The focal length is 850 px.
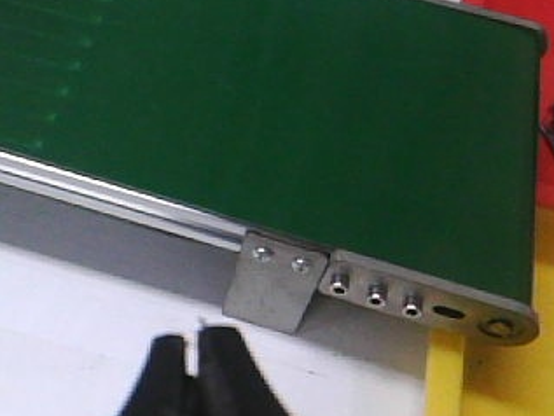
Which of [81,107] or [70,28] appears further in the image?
[70,28]

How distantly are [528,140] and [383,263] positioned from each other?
9.6 centimetres

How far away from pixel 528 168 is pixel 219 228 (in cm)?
13.5

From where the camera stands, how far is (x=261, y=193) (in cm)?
34.1

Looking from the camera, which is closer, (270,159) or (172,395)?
(172,395)

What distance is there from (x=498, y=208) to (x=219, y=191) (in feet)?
0.373

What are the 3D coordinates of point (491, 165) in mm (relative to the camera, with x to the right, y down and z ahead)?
(90, -18, 369)

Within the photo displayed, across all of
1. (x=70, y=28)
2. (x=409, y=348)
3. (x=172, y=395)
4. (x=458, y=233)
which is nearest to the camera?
(x=172, y=395)

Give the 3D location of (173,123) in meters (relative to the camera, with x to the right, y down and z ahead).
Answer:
(-0.043, -0.035, 0.352)

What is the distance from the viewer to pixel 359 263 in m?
0.332

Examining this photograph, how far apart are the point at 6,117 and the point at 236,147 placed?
9.5 centimetres

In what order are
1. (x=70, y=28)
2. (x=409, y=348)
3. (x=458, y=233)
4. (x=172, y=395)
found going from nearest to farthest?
(x=172, y=395) → (x=458, y=233) → (x=70, y=28) → (x=409, y=348)

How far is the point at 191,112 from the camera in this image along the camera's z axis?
35.7cm

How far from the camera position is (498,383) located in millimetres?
392

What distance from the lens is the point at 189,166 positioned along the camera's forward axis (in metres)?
0.342

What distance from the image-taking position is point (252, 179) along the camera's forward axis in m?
0.344

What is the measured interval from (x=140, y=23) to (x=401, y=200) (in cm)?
13.9

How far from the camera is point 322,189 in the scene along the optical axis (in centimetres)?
34.7

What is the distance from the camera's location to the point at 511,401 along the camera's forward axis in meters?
0.388

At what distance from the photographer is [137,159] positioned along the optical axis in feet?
1.111

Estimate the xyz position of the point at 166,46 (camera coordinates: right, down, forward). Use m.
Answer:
(-0.049, -0.072, 0.374)

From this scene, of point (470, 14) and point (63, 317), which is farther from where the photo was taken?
point (470, 14)
